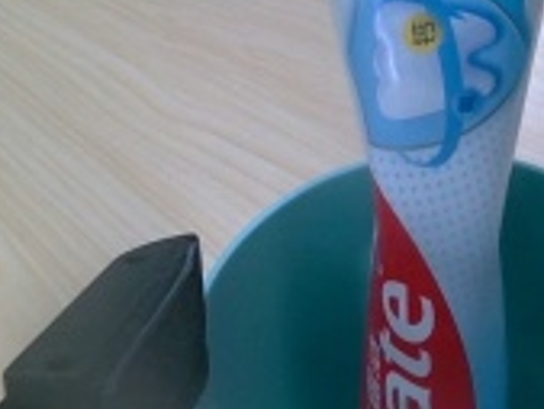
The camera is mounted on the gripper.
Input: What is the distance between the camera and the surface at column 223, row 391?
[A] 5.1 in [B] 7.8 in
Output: A
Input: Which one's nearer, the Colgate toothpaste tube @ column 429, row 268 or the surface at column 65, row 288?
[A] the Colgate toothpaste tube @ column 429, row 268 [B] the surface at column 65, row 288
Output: A
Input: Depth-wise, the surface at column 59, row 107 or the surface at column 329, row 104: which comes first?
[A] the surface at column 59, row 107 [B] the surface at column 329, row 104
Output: B
